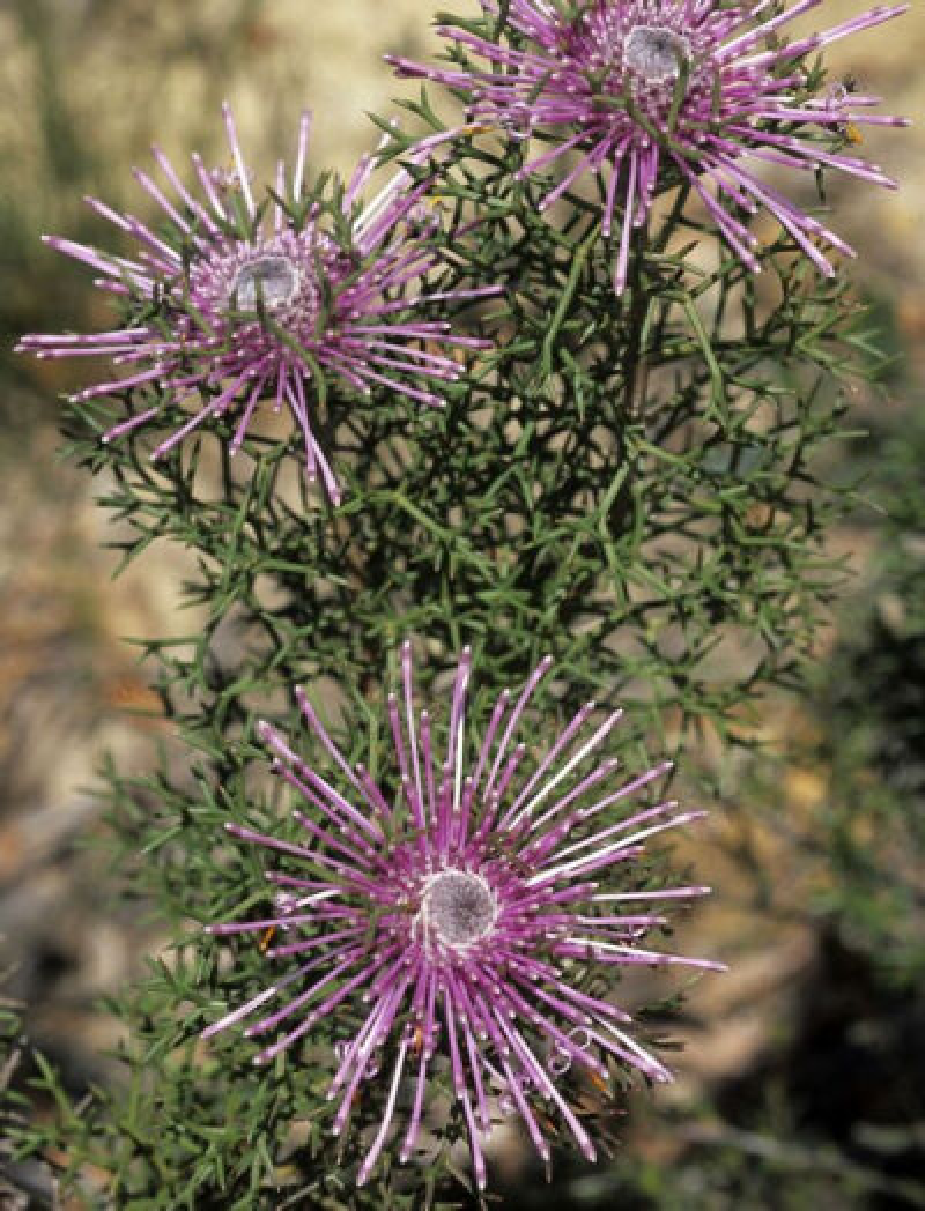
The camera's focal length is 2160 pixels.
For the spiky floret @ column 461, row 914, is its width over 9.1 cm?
No.

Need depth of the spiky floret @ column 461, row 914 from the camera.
22.9 cm.

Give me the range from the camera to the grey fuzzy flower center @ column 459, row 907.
22.9 cm.

